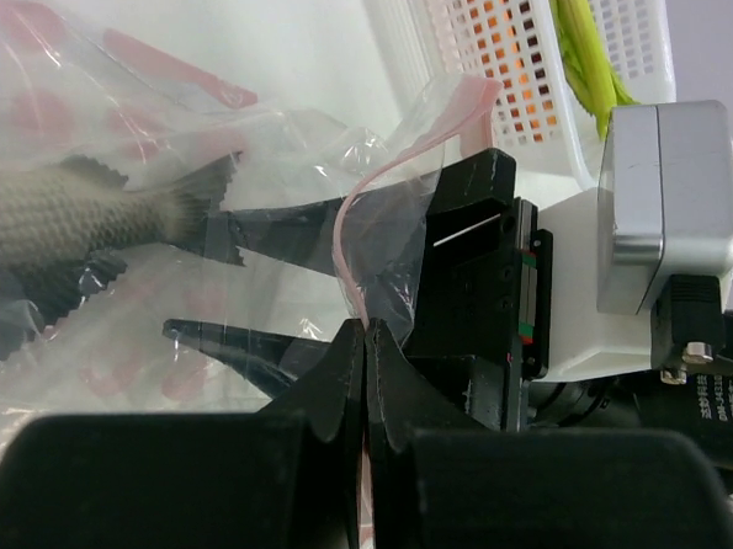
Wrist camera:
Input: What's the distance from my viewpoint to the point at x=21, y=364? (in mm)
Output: 207 mm
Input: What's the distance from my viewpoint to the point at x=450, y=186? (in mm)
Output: 177 mm
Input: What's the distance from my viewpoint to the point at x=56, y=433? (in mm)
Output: 34 mm
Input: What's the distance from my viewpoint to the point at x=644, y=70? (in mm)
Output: 476 mm
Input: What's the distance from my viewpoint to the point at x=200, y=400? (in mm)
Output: 249 mm
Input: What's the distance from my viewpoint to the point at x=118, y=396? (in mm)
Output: 227 mm
